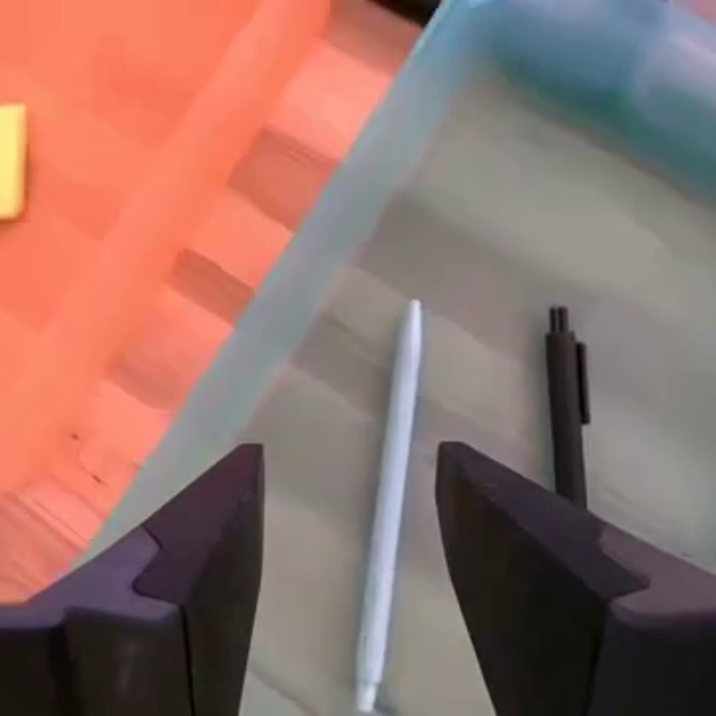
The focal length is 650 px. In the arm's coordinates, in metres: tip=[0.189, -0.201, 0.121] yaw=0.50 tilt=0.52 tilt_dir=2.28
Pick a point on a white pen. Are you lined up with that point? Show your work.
White pen: pixel (388, 500)
Where the gripper would land: (368, 463)
Offset right in the image ≈ 0.008 m
Offset up in the image ≈ -0.013 m
Image right, in the arm's axes = (cos(yaw), sin(yaw)) = (cos(0.50), sin(0.50)) = (0.878, 0.479)
Image up, in the arm's axes = (-sin(yaw), cos(yaw)) = (-0.479, 0.878)
Move = offset right × image right + offset up × image up = 0.008 × (0.878, 0.479) + (-0.013) × (-0.479, 0.878) = (0.013, -0.008) m
Target = tip + move = (0.189, -0.201) + (0.013, -0.008) = (0.202, -0.209) m
Length of the move = √(0.013² + (-0.008)²) = 0.015 m
Lined up (within 0.02 m)? 0.015 < 0.02, so yes
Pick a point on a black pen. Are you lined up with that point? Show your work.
Black pen: pixel (563, 404)
Where the gripper would land: (368, 463)
Offset right in the image ≈ 0.070 m
Offset up in the image ≈ 0.021 m
Image right, in the arm's axes = (cos(yaw), sin(yaw)) = (cos(0.50), sin(0.50)) = (0.878, 0.479)
Image up, in the arm's axes = (-sin(yaw), cos(yaw)) = (-0.479, 0.878)
Move = offset right × image right + offset up × image up = 0.070 × (0.878, 0.479) + 0.021 × (-0.479, 0.878) = (0.051, 0.052) m
Target = tip + move = (0.189, -0.201) + (0.051, 0.052) = (0.240, -0.149) m
Length of the move = √(0.051² + 0.052²) = 0.073 m
Lined up (within 0.02 m)? 0.073 ≥ 0.02, so no
